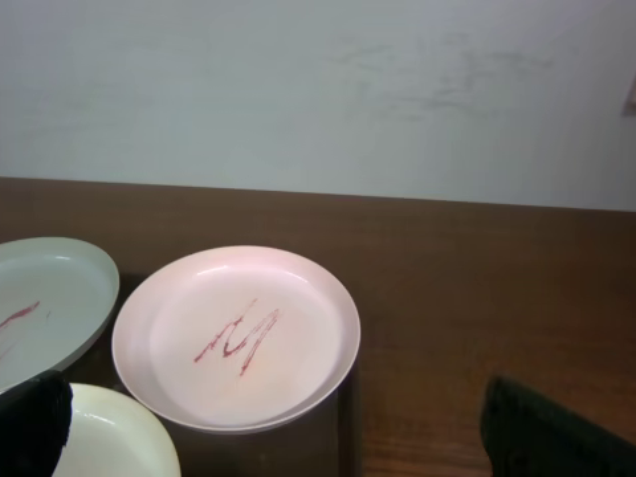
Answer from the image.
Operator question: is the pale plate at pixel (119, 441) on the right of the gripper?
nope
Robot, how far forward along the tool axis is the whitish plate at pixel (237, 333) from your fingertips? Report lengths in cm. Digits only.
21.1
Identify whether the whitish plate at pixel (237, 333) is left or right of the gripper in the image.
left
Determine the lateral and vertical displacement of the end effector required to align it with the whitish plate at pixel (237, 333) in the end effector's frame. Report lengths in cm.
left: 3.0, down: 14.3
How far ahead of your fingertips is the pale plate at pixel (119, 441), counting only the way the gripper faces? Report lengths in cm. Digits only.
11.3
